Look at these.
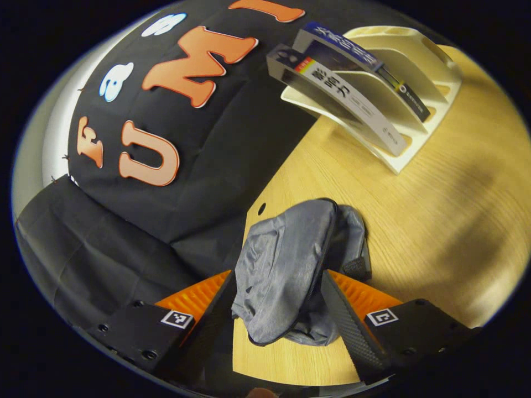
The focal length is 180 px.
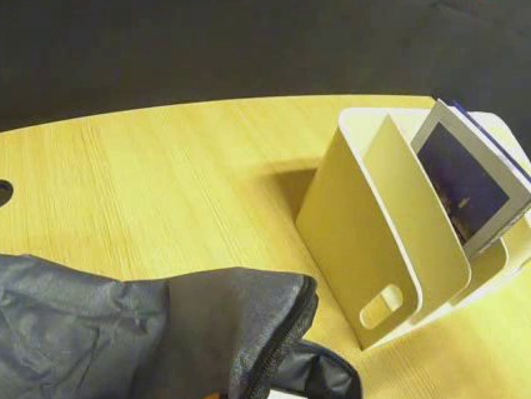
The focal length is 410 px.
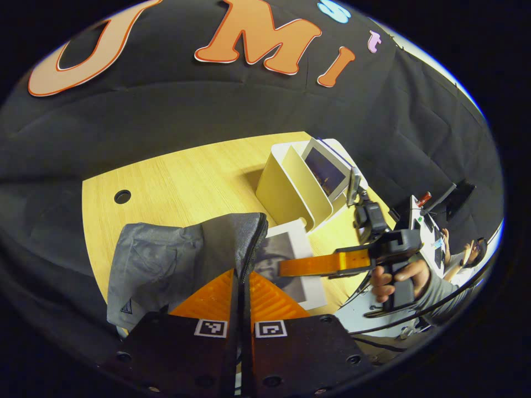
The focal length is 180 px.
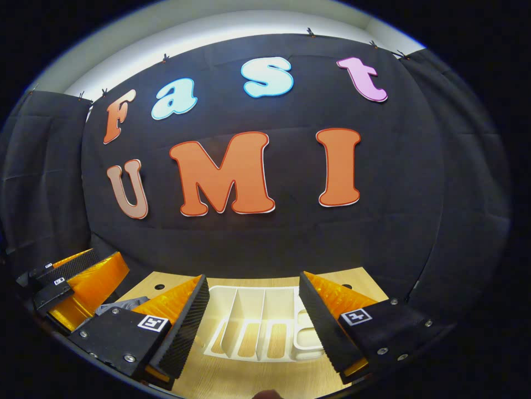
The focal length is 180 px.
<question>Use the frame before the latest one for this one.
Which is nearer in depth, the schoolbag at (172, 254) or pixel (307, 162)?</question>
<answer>the schoolbag at (172, 254)</answer>
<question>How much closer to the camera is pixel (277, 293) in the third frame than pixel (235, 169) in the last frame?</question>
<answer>46.1 cm</answer>
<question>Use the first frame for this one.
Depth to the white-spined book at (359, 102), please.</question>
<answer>roughly 17.9 cm</answer>
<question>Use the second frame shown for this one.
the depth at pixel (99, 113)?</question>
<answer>roughly 60.2 cm</answer>
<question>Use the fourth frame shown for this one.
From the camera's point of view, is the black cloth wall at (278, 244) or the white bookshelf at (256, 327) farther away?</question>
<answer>the black cloth wall</answer>
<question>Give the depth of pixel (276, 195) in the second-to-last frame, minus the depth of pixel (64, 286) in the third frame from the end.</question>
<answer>10.3 cm</answer>
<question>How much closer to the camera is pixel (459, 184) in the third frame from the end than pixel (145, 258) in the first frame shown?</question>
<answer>36.0 cm</answer>
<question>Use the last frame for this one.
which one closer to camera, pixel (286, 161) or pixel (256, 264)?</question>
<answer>pixel (286, 161)</answer>
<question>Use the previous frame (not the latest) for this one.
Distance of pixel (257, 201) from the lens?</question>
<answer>roughly 55.2 cm</answer>
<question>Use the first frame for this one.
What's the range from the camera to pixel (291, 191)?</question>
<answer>roughly 51.1 cm</answer>
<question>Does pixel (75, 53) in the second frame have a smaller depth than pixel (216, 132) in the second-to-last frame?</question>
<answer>yep</answer>
